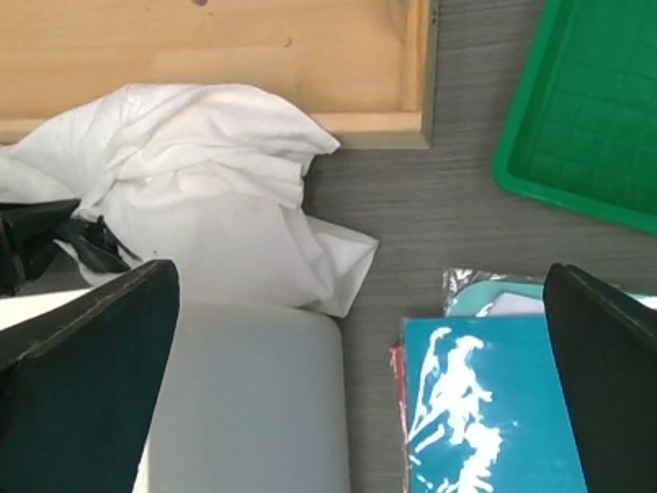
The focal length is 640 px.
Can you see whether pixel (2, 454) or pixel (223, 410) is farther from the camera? Pixel (223, 410) sits farther back.
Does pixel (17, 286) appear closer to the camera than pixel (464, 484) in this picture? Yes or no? no
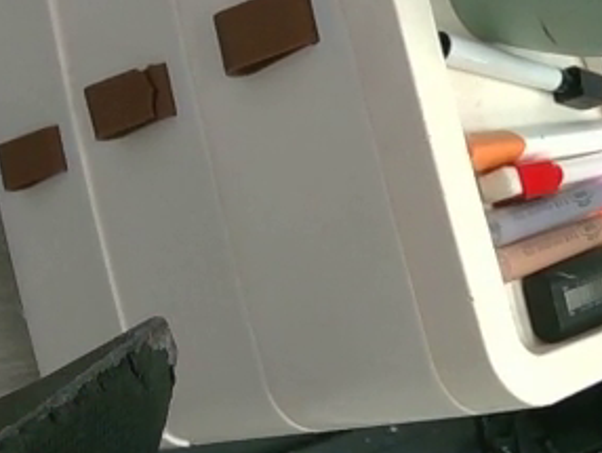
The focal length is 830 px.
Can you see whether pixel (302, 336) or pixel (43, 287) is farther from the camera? Pixel (43, 287) sits farther back.
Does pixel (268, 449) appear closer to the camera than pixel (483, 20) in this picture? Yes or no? no
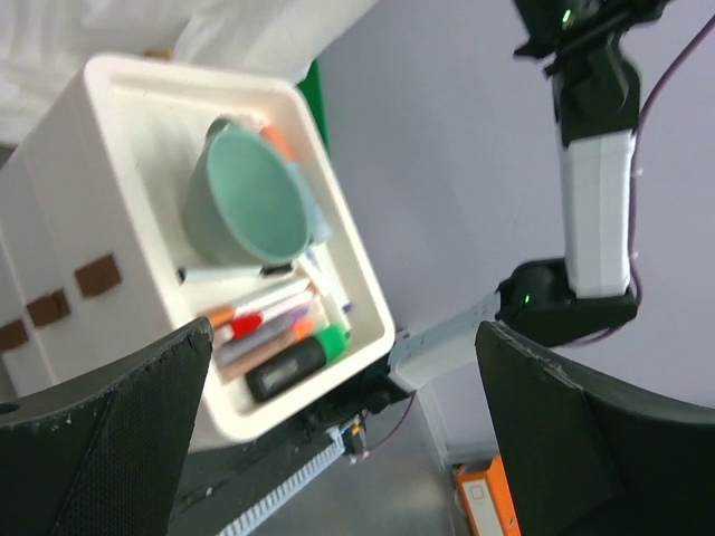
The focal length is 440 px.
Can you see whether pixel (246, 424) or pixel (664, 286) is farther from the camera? Pixel (664, 286) sits farther back.
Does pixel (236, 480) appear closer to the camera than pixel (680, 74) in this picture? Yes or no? yes
